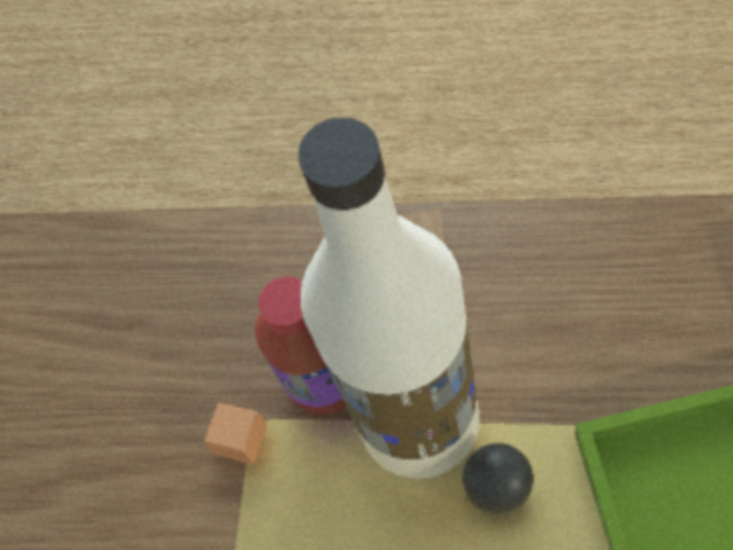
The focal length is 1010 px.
The range from the camera to the ball seen at [499, 478] is 56.9 centimeters.
The distance from the camera to the spot at [729, 37] exceeds that to the bottle seen at [386, 310] by 131.5 centimeters.
Seen from the camera, the block seen at [235, 432] lies at a depth of 62.2 centimeters.
